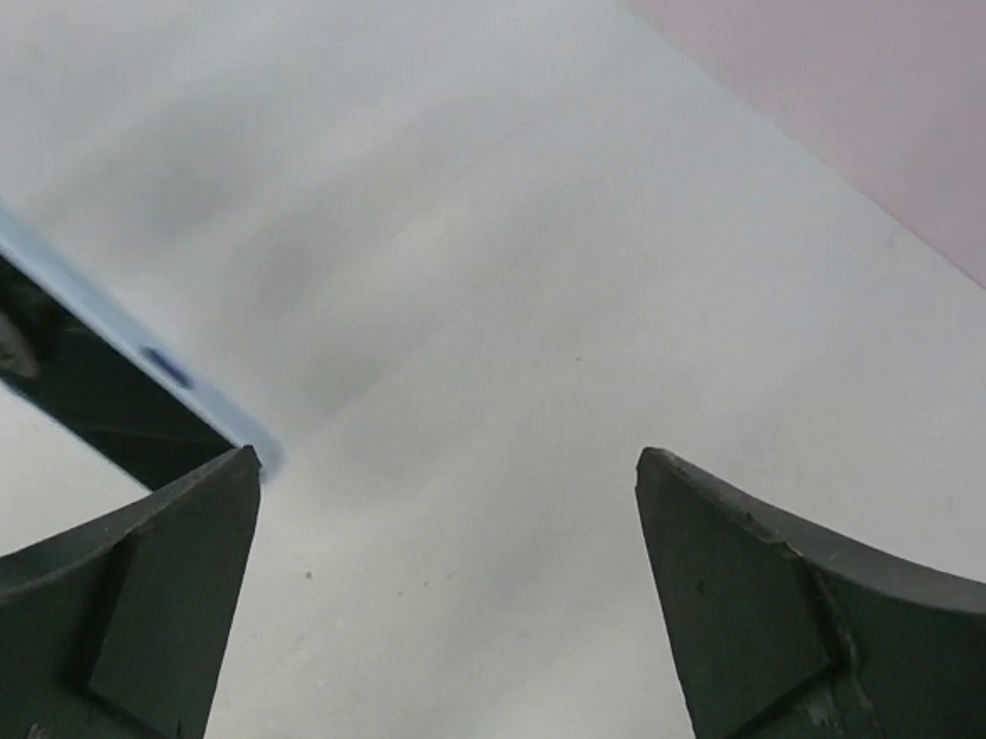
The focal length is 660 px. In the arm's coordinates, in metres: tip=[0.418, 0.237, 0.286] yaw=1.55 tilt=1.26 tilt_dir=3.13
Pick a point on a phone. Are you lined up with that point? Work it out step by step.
Phone: at (110, 378)
Spot straight below the gripper: (477, 572)
Error right in the picture ≈ -0.117 m
Error up in the picture ≈ 0.045 m
Picture right, in the arm's axes = (cos(yaw), sin(yaw)) = (cos(1.55), sin(1.55)) = (0.021, 1.000)
Picture up, in the arm's axes = (-sin(yaw), cos(yaw)) = (-1.000, 0.021)
Move = error right · picture right + error up · picture up = -0.117 · (0.021, 1.000) + 0.045 · (-1.000, 0.021) = (-0.047, -0.116) m
Goal = tip + move = (0.418, 0.237) + (-0.047, -0.116) = (0.371, 0.121) m
Distance to move = √((-0.047)² + (-0.116)²) = 0.125 m
Lined up (within 0.02 m)? 0.125 ≥ 0.02, so no
